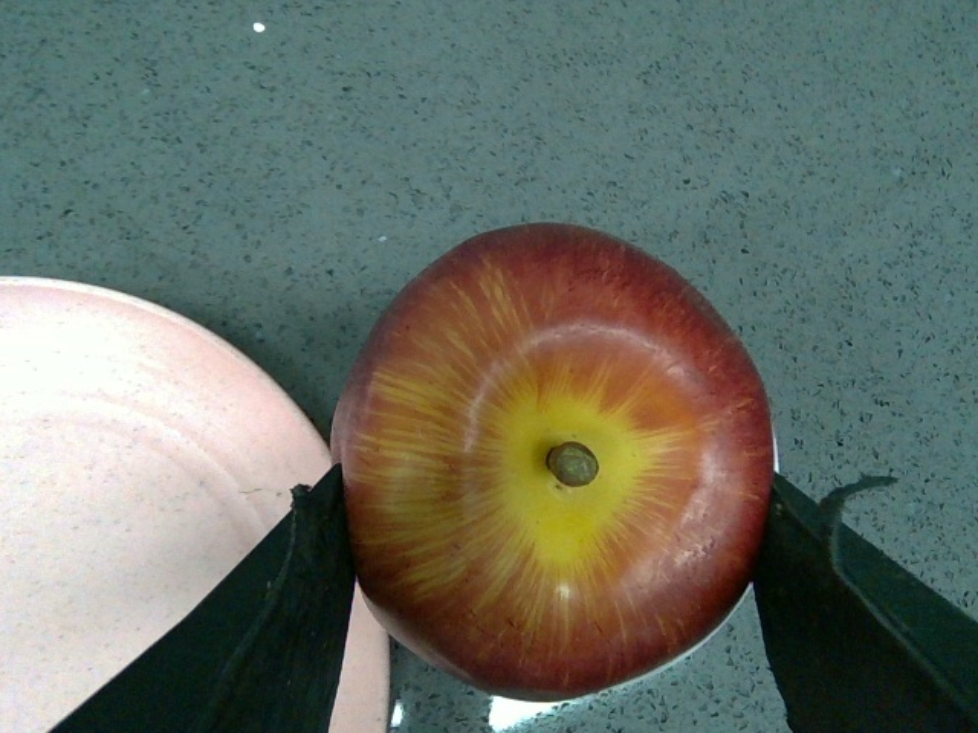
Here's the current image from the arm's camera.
### Planning a pinch grasp on the apple: how wide is it? Give it in mm. Digits only.
64

### What's the depth to the apple? Give it in mm. Digits only.
85

